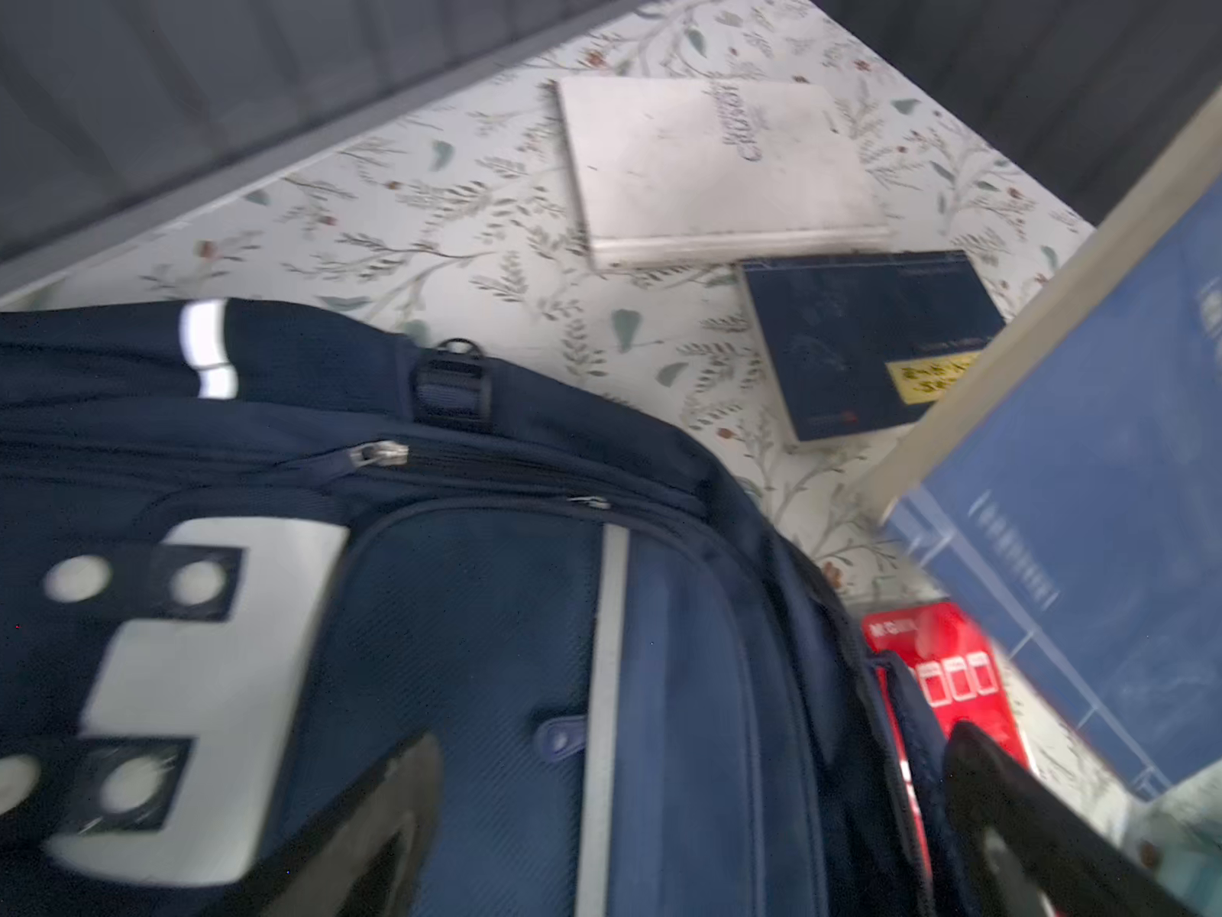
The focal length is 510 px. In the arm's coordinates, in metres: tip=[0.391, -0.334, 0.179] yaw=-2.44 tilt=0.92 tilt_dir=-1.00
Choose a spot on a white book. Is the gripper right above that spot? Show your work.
White book: at (721, 170)
Spot straight below the gripper: (634, 736)
Error right in the picture: about 0.051 m
Error up in the picture: about 0.331 m
Picture right, in the arm's axes = (cos(yaw), sin(yaw)) = (cos(-2.44), sin(-2.44)) = (-0.764, -0.645)
Picture up, in the arm's axes = (-sin(yaw), cos(yaw)) = (0.645, -0.764)
Move = error right * picture right + error up * picture up = 0.051 * (-0.764, -0.645) + 0.331 * (0.645, -0.764) = (0.175, -0.286) m
Goal = tip + move = (0.391, -0.334) + (0.175, -0.286) = (0.566, -0.620) m
Length of the move = sqrt(0.175^2 + (-0.286)^2) = 0.335 m
Lined up (within 0.02 m)? 0.335 >= 0.02, so no
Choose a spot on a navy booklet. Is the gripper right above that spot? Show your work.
Navy booklet: at (874, 326)
Spot straight below the gripper: (634, 736)
Error right in the picture: about 0.155 m
Error up in the picture: about 0.227 m
Picture right, in the arm's axes = (cos(yaw), sin(yaw)) = (cos(-2.44), sin(-2.44)) = (-0.764, -0.645)
Picture up, in the arm's axes = (-sin(yaw), cos(yaw)) = (0.645, -0.764)
Move = error right * picture right + error up * picture up = 0.155 * (-0.764, -0.645) + 0.227 * (0.645, -0.764) = (0.028, -0.273) m
Goal = tip + move = (0.391, -0.334) + (0.028, -0.273) = (0.419, -0.607) m
Length of the move = sqrt(0.028^2 + (-0.273)^2) = 0.274 m
Lined up (within 0.02 m)? 0.274 >= 0.02, so no
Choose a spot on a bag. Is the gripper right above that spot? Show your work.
Bag: at (328, 558)
Spot straight below the gripper: (634, 736)
Error right in the picture: about -0.118 m
Error up in the picture: about 0.058 m
Picture right, in the arm's axes = (cos(yaw), sin(yaw)) = (cos(-2.44), sin(-2.44)) = (-0.764, -0.645)
Picture up, in the arm's axes = (-sin(yaw), cos(yaw)) = (0.645, -0.764)
Move = error right * picture right + error up * picture up = -0.118 * (-0.764, -0.645) + 0.058 * (0.645, -0.764) = (0.128, 0.032) m
Goal = tip + move = (0.391, -0.334) + (0.128, 0.032) = (0.519, -0.302) m
Length of the move = sqrt(0.128^2 + 0.032^2) = 0.132 m
Lined up (within 0.02 m)? 0.132 >= 0.02, so no
